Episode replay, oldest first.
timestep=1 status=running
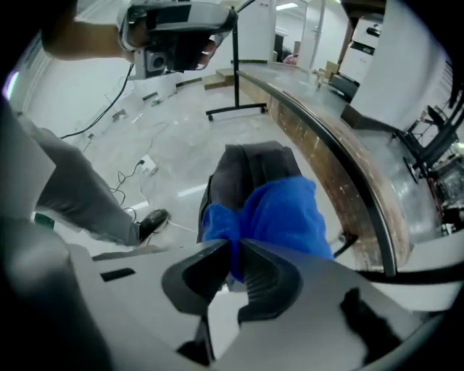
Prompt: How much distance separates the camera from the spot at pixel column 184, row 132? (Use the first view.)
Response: ~0.856m.

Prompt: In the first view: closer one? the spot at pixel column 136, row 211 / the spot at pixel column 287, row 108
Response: The spot at pixel column 136, row 211.

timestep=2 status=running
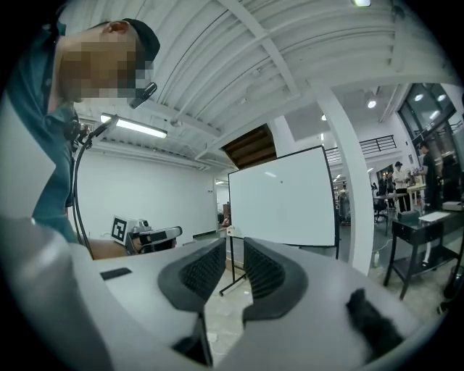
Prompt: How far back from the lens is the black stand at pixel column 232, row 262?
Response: ~1.331m.

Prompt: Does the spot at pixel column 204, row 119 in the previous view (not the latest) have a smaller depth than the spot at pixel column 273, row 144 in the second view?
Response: Yes.

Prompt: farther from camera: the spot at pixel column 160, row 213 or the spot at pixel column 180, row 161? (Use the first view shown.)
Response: The spot at pixel column 180, row 161.

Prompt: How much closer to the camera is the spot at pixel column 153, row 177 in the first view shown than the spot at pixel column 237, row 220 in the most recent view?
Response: 0.692m.

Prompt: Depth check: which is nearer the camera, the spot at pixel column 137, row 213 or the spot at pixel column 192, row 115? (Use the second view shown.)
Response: The spot at pixel column 192, row 115.

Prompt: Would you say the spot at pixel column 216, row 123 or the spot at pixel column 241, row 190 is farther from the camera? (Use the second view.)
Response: The spot at pixel column 216, row 123.

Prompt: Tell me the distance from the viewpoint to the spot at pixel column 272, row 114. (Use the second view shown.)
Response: ~1.498m.

